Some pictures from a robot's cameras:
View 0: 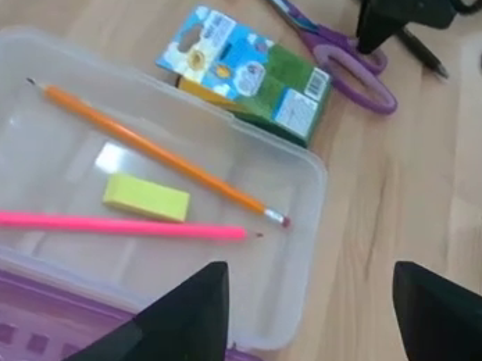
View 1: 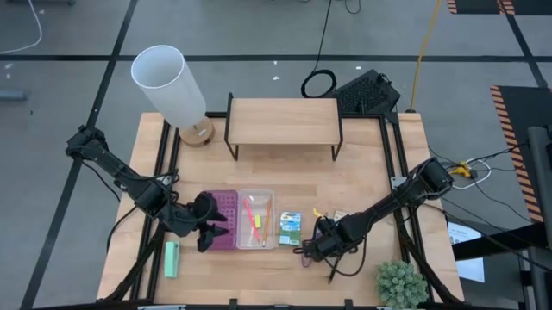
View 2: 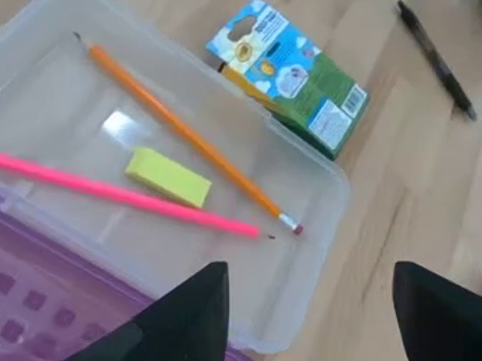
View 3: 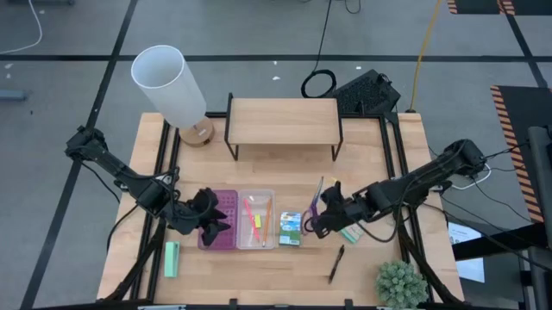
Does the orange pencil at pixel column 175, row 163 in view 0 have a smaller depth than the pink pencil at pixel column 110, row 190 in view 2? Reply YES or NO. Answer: NO
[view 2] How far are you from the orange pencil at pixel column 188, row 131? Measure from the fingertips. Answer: 8.0 inches
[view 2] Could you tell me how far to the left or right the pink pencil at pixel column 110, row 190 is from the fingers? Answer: 4.0 inches left
